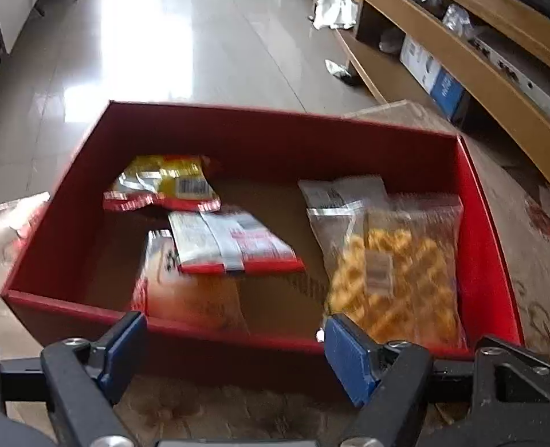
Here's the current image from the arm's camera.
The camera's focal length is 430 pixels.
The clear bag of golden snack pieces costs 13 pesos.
For this image, determine the depth of the point seen at (490,54). No need to be exact. Don't use digits.
fifty-two centimetres
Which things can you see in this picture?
I can see a red box holding several snack packets, a shelf with items on it, a shiny tiled floor and two blue-tipped gripper fingers.
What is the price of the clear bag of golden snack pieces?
The clear bag of golden snack pieces costs 13 pesos.
What's the camera depth reading for the red box seen at (209,122)? No need to be exact. Don't use digits.
thirty-one centimetres
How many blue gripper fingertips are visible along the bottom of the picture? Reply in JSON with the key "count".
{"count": 2}
What's the distance from my viewpoint to the white-red pack seen at (232,240)? No need to be exact. Don't use digits.
twenty-two centimetres
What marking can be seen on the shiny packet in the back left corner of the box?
It has a barcode with dark stripes printed on it.
